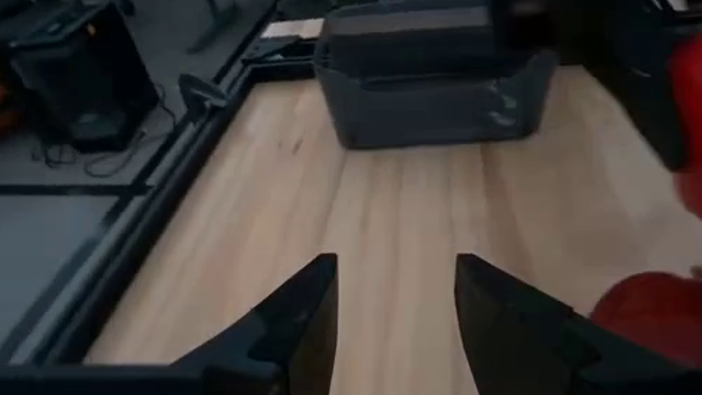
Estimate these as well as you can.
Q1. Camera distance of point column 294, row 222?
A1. Around 34.8 centimeters.

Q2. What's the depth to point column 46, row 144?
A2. Around 218.7 centimeters.

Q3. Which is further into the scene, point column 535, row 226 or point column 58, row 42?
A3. Point column 58, row 42.

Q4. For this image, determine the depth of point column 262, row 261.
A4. Around 32.3 centimeters.

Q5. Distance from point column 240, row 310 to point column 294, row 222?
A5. Around 8.2 centimeters.

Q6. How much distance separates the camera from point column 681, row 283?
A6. Around 18.5 centimeters.

